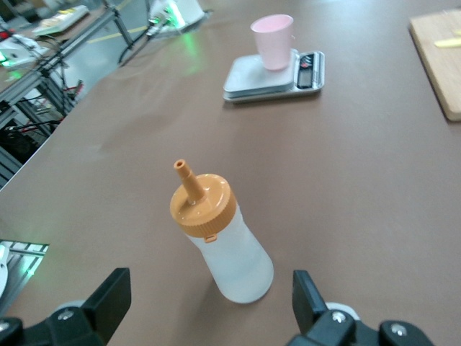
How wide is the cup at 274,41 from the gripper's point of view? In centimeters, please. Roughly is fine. 7 cm
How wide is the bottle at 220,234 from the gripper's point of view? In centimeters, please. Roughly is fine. 5 cm
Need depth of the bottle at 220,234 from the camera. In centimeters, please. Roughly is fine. 23 cm
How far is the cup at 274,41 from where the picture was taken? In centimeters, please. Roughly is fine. 51 cm
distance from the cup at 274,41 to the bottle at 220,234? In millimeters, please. 423 mm
